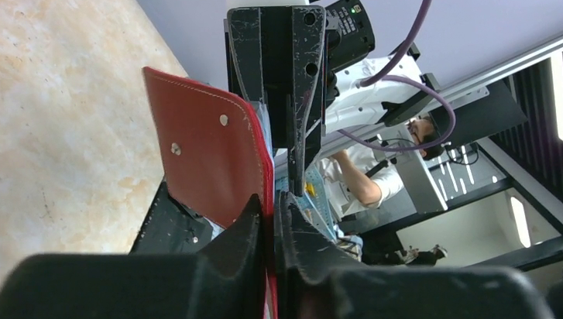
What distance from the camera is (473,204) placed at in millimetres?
4423

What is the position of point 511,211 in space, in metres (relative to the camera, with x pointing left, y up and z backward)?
(-2.900, -0.658, -4.269)

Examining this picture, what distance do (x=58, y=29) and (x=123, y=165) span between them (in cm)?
18.5

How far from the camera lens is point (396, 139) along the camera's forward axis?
3.443 feet

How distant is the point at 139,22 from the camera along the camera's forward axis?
60.3 centimetres

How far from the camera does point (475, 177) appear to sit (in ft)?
14.746

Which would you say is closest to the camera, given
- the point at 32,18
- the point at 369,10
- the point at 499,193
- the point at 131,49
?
the point at 32,18

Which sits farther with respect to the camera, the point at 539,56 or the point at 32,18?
the point at 539,56

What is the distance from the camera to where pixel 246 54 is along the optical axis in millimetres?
213

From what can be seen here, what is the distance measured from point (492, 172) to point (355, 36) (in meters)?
4.980

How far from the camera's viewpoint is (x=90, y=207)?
0.330 metres

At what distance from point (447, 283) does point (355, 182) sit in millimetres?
1435

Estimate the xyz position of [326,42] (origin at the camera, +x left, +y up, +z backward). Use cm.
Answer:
(-3.2, 8.3, -23.9)

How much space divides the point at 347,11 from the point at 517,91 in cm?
426.0

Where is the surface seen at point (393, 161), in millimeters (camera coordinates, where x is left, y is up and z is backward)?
(-365, -6, -1100)

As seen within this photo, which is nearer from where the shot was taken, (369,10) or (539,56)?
(369,10)

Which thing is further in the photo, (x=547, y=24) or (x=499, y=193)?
(x=499, y=193)

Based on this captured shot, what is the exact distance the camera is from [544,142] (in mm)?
3645

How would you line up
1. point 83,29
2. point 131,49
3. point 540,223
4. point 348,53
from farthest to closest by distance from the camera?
point 540,223, point 131,49, point 83,29, point 348,53

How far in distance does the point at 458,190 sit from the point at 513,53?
4.188 m

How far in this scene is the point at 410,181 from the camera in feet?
3.608

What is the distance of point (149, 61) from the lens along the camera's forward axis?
22.53 inches

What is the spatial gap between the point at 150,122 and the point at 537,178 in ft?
15.981
